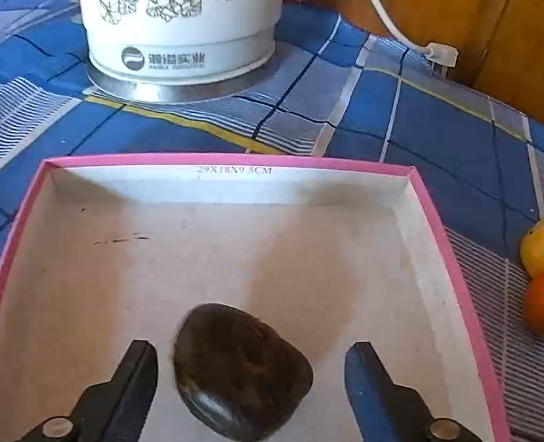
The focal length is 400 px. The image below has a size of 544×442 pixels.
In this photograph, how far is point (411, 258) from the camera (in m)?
0.19

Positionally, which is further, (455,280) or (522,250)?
(522,250)

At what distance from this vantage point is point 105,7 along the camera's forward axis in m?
0.21

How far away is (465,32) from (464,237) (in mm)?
252

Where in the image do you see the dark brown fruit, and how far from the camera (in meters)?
[243, 371], 0.115 meters

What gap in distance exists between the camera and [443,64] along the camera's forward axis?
0.35 meters

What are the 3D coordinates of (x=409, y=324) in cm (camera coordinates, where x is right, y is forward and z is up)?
(6.2, 17.0, -4.6)

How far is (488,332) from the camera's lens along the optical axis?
17.9cm

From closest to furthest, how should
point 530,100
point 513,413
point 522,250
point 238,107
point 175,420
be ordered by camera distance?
point 175,420, point 513,413, point 522,250, point 238,107, point 530,100

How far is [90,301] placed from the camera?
0.16 meters

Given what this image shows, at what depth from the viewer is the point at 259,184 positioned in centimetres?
19.5

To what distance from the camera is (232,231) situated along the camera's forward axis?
7.53 inches

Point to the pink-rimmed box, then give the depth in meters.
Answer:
[458,287], 0.157 meters

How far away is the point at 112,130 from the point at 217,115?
0.223ft

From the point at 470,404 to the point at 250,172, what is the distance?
0.14m

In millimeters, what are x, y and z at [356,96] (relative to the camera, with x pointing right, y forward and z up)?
(65, 294, 96)

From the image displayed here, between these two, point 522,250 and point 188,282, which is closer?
point 188,282

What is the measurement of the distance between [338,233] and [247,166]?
55 millimetres

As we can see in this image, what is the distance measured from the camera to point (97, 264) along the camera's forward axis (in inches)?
6.65
